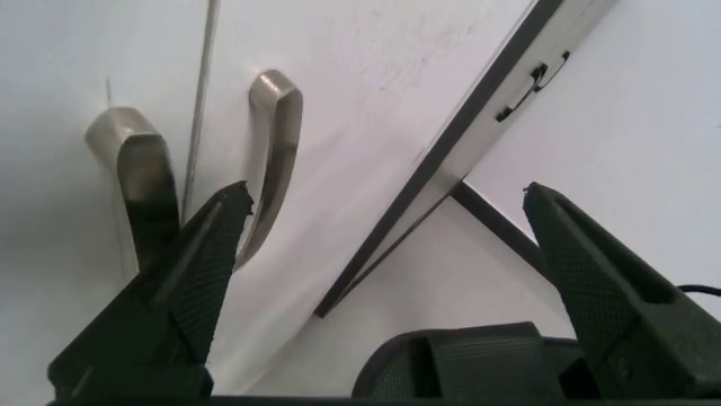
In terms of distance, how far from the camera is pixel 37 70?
0.074 meters

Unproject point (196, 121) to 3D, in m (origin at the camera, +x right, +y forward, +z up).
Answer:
(-0.053, 0.119, 0.028)

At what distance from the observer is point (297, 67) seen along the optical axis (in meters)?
0.147

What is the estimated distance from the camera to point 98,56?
8.2 cm

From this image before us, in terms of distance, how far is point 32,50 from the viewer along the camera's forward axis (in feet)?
0.232

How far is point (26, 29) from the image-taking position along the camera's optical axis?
6.8 cm

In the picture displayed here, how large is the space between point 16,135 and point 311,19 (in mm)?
95

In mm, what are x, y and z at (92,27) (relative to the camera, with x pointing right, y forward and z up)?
(-57, 77, 38)

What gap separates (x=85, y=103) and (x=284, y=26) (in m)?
0.067

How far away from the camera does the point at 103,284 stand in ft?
0.421

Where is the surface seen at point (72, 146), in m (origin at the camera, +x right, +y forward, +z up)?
(-0.071, 0.090, 0.015)

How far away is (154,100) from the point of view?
0.102 meters

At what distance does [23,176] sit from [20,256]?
0.026m

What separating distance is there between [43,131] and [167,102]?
3.1cm

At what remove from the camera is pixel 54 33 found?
7.2 cm

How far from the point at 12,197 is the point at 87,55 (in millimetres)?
39

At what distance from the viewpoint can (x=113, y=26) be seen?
0.080m
